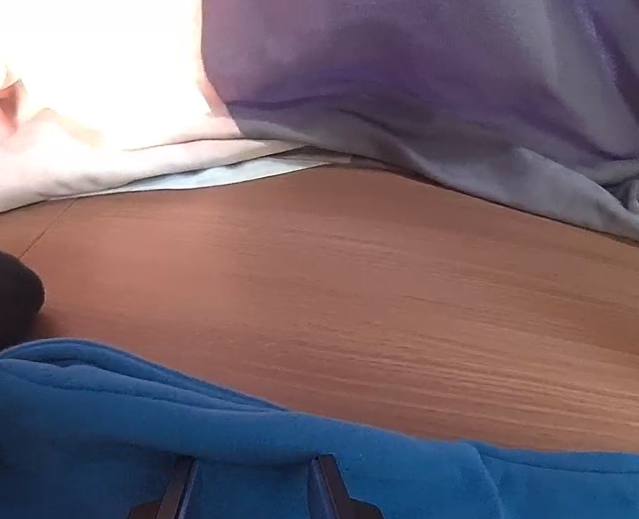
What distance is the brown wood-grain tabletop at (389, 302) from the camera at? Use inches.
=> 9.9 inches.
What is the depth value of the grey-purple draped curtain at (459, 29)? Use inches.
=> 9.9 inches.
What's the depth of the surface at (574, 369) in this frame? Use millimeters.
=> 212 millimeters.
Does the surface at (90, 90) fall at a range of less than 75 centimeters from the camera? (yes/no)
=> Yes.
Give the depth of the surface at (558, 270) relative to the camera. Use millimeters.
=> 278 millimeters.
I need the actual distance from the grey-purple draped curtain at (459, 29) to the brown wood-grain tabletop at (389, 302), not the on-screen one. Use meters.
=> 0.192 meters.
